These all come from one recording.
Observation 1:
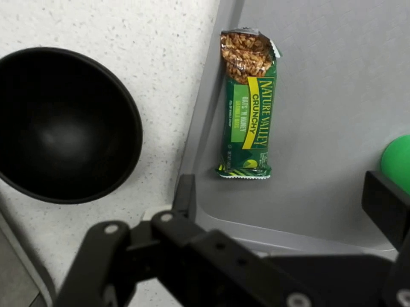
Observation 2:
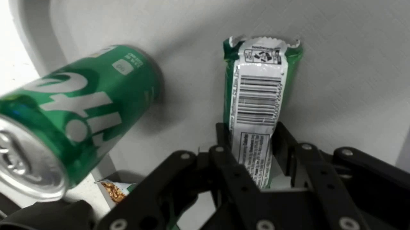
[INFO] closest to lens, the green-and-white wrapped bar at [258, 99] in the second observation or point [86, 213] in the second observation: the green-and-white wrapped bar at [258, 99] in the second observation
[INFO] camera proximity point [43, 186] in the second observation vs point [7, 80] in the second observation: point [43, 186] in the second observation
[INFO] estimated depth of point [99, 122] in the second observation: 0.122m
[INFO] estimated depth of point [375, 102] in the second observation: 0.161m
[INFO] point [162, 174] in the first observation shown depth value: 0.321m
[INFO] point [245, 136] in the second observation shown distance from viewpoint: 0.157m
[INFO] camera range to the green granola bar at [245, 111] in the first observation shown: 0.272m
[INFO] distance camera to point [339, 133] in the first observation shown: 0.307m
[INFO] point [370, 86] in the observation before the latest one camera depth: 0.291m
